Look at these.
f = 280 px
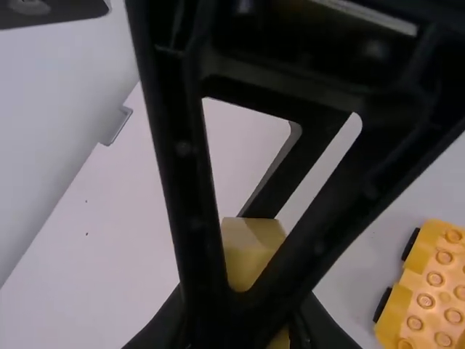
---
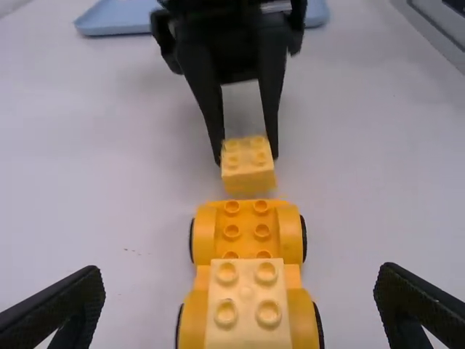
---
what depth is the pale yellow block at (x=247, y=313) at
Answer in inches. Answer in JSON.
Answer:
{"result_in": 4.2}
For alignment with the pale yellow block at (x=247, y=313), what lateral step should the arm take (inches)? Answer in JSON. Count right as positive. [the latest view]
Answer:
{"right_in": 0.1}
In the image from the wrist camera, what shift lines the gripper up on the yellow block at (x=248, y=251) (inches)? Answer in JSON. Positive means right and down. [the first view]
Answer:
{"right_in": 0.1, "down_in": -1.1}
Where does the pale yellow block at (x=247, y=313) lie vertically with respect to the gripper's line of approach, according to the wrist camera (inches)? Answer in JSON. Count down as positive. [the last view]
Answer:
{"down_in": 0.8}
